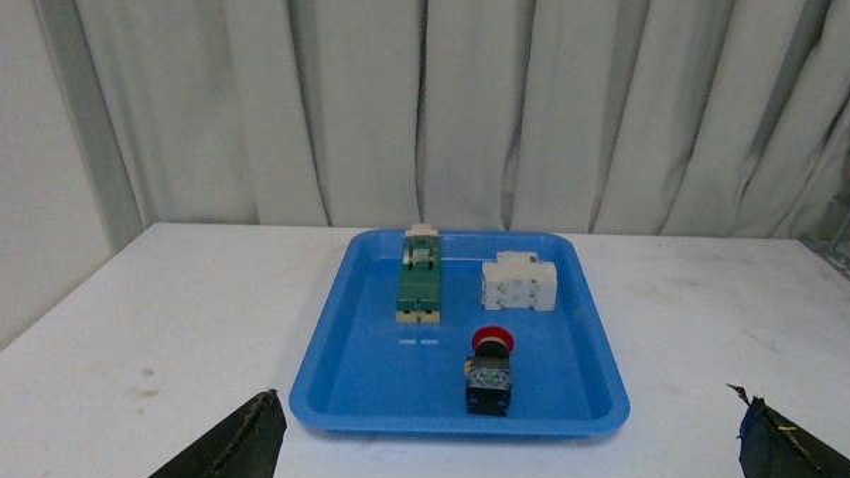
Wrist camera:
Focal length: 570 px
three-part TCP move to the tray located at [318, 399]	4.5in to the left, then 9.5in down, then 10.4in forward.
lens-to-button located at [488, 371] distance	18.0in.
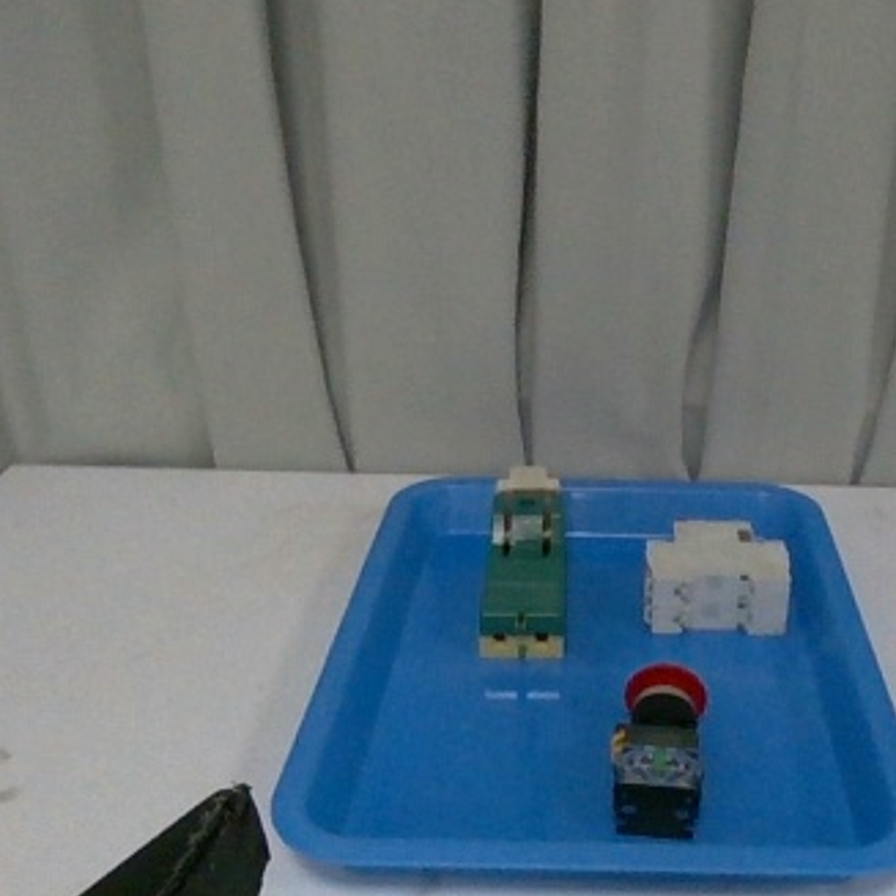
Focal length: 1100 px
lens-to-button located at [658, 754] distance	17.9in.
